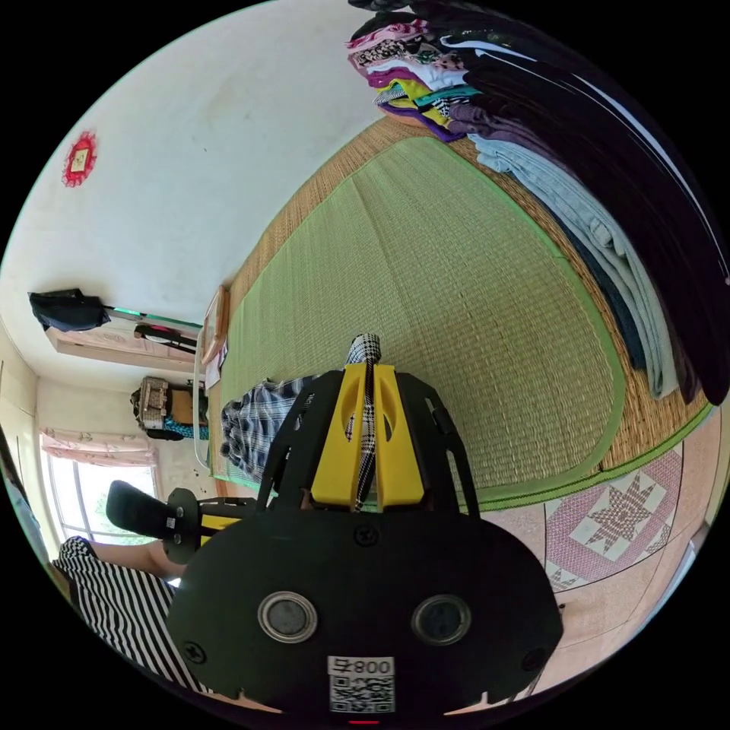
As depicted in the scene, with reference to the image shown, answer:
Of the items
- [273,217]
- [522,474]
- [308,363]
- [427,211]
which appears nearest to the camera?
[522,474]

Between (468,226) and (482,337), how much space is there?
0.165 meters

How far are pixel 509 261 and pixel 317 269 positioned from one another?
1.307ft

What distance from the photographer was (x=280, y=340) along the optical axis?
522 millimetres

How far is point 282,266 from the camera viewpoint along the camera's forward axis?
1.909 ft

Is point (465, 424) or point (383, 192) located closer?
point (465, 424)

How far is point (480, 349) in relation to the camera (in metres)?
0.227

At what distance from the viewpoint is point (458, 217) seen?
252 mm

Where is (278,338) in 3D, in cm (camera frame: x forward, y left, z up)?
(53.2, 24.1, 8.5)

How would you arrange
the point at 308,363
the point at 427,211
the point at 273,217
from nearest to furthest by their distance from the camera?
the point at 427,211 → the point at 308,363 → the point at 273,217

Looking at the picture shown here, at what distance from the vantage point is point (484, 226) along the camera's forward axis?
0.228 meters

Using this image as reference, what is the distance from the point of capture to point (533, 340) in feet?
0.618

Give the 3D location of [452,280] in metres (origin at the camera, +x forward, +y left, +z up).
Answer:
(0.256, -0.109, 0.119)

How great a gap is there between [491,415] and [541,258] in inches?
7.70

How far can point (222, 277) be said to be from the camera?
931 mm

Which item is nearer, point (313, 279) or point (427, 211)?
point (427, 211)

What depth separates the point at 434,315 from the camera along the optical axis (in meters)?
0.268

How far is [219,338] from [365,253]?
87.7 centimetres

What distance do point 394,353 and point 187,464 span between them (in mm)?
3322

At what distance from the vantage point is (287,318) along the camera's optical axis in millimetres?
514

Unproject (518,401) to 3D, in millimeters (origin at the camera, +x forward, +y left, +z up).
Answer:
(193, -159, -33)

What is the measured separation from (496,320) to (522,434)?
0.130 meters
